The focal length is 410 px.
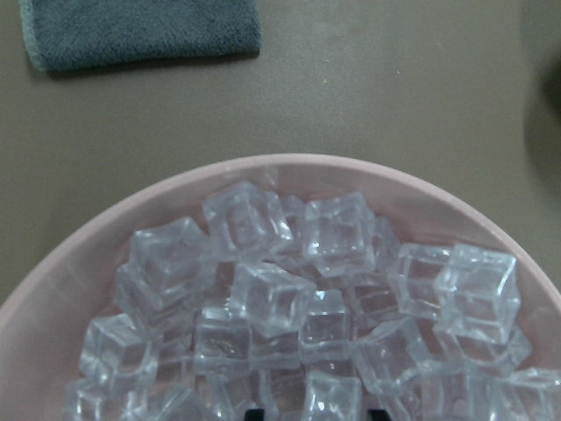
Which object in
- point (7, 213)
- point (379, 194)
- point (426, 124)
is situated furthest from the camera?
point (426, 124)

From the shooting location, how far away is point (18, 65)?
0.218 metres

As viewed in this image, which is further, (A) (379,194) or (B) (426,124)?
(B) (426,124)

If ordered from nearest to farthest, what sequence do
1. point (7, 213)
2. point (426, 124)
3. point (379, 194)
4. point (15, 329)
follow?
point (15, 329)
point (379, 194)
point (7, 213)
point (426, 124)

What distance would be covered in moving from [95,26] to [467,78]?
219 millimetres

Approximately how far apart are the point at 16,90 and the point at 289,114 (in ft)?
0.486

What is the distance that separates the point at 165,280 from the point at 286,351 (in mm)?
58

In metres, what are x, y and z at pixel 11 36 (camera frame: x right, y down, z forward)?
(-0.147, -0.094, 0.220)

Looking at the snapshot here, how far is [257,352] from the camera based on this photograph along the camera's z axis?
0.160 meters

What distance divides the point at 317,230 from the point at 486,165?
6.01 inches

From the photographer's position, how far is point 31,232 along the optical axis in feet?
0.678

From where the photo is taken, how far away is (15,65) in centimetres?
21.8

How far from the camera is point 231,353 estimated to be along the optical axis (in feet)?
0.527

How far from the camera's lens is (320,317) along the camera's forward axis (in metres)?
0.160

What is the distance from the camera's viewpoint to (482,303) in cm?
13.4

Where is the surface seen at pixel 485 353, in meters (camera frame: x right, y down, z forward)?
(0.073, 0.052, 0.145)

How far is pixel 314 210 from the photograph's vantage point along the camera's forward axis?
146 mm

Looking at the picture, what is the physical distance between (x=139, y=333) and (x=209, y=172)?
2.68 inches

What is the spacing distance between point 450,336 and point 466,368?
0.041 feet

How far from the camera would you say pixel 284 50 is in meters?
0.240

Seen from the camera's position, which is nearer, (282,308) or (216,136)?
(282,308)

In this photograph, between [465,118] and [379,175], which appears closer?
[379,175]

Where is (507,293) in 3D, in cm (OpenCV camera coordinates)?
(7.6, 2.8, 13.6)
